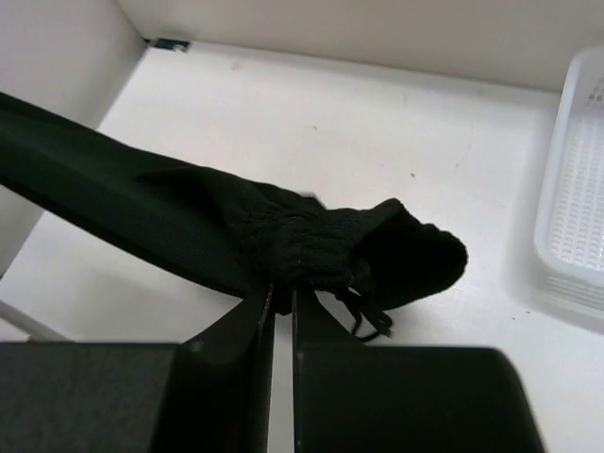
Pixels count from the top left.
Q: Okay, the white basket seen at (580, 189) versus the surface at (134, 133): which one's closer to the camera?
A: white basket seen at (580, 189)
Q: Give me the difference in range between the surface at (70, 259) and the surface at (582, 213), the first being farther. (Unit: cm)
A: 19.0
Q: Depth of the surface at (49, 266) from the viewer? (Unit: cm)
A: 73.4
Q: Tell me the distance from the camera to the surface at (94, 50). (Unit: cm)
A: 86.5
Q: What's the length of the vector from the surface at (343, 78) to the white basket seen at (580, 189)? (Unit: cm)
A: 44.9
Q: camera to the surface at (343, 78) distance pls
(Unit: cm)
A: 72.7
